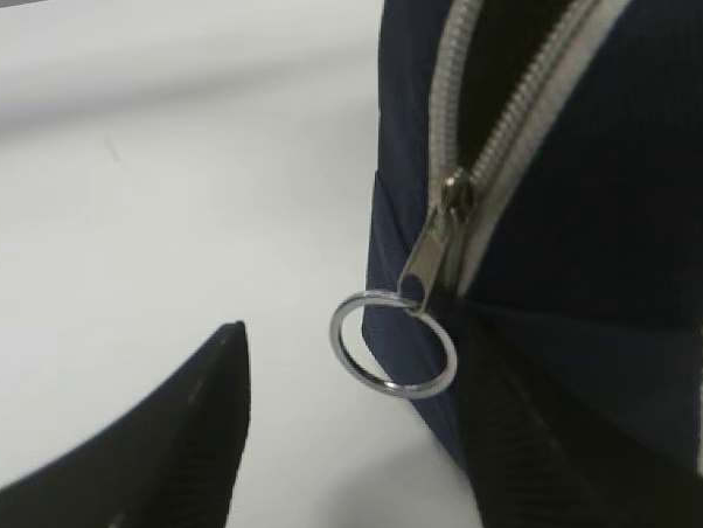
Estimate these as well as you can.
If you stretched a string from the bag at (637, 215) straight to point (187, 181), how long would it be?
=> 0.281 metres
Determine the distance from point (362, 479) to point (153, 237).
=> 0.170 metres
From where this photo was taken, how far away is the bag at (637, 215)?
=> 0.101 metres
From the camera's point of view, is point (362, 479) or point (175, 111) farther away?
=> Point (175, 111)
How far does the camera sit from point (587, 75)?
=> 0.089 metres
point (214, 166) further from lens than point (318, 4)
Write 1 for yes and 0 for no.
=> 0
